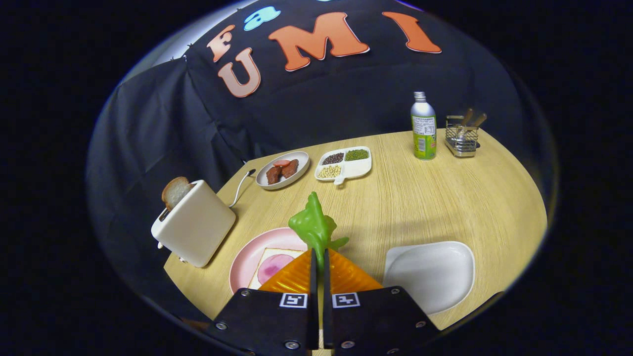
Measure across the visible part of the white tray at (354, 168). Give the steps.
True size ≈ 16.0 cm
Edge pixels: (314, 171), (371, 160)
Size in the image = √((371 - 314)² + (171 - 160)²) = 58 px
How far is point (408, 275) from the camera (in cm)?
16.0
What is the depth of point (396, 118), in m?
0.545
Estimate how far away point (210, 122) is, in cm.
86.1
